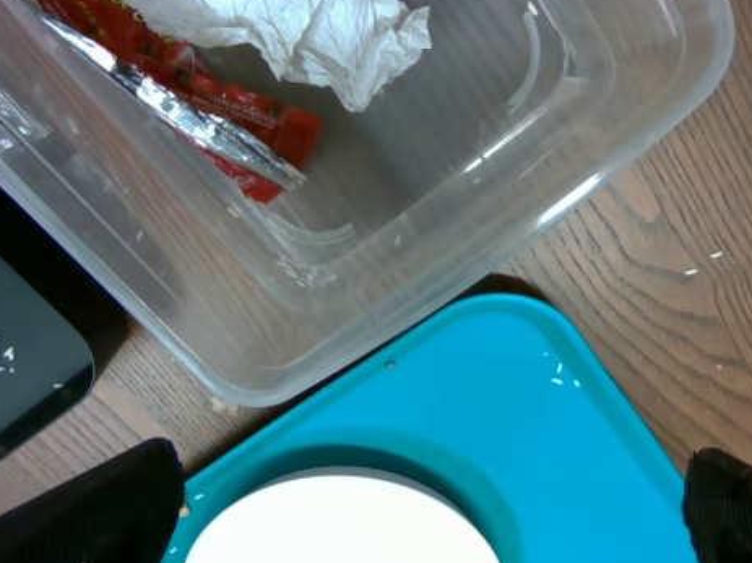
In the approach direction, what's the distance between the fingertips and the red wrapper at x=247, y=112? Approx. 15 cm.
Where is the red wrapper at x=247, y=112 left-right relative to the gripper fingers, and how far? From here, 7 cm to the left.
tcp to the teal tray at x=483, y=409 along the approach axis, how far It's 16 cm.
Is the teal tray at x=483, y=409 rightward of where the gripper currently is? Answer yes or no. Yes.
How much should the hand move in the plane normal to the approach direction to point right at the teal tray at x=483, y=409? Shift 3 cm to the right and 12 cm down.
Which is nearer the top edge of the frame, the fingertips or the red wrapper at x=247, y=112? The red wrapper at x=247, y=112 is closer to the top edge than the fingertips.
